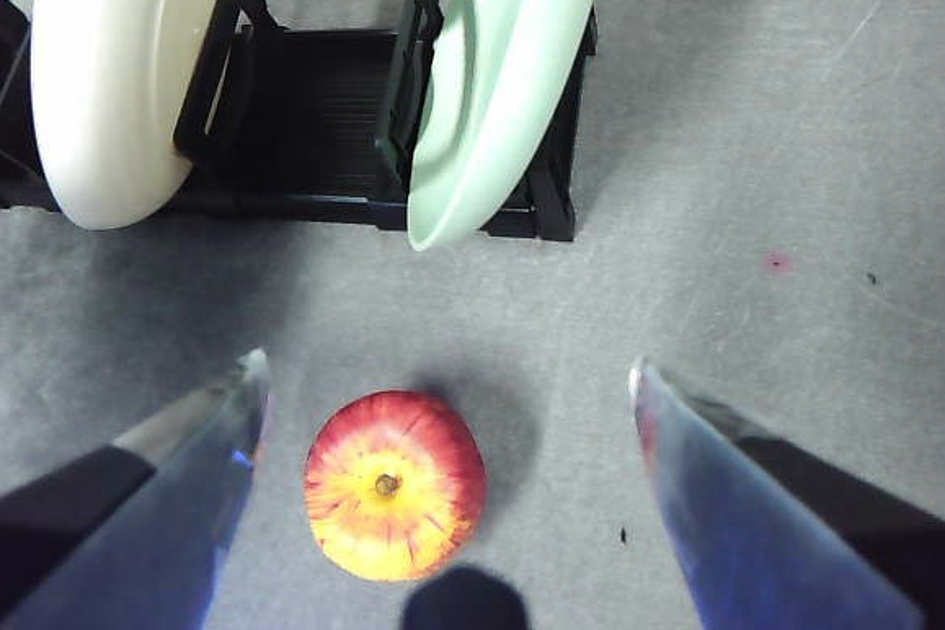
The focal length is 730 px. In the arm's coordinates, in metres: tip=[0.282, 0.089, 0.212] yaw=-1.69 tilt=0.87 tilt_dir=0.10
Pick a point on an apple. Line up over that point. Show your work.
Apple: at (395, 482)
Where the gripper would land: (566, 511)
Offset right in the image ≈ -0.059 m
Offset up in the image ≈ 0.006 m
Image right, in the arm's axes = (cos(yaw), sin(yaw)) = (cos(-1.69), sin(-1.69)) = (-0.119, -0.993)
Image up, in the arm's axes = (-sin(yaw), cos(yaw)) = (0.993, -0.119)
Move = offset right * image right + offset up * image up = -0.059 * (-0.119, -0.993) + 0.006 * (0.993, -0.119) = (0.013, 0.058) m
Goal = tip + move = (0.282, 0.089) + (0.013, 0.058) = (0.295, 0.147) m
Length of the move = sqrt(0.013^2 + 0.058^2) = 0.059 m
Lined up to begin with (within 0.02 m)? 0.059 >= 0.02, so no
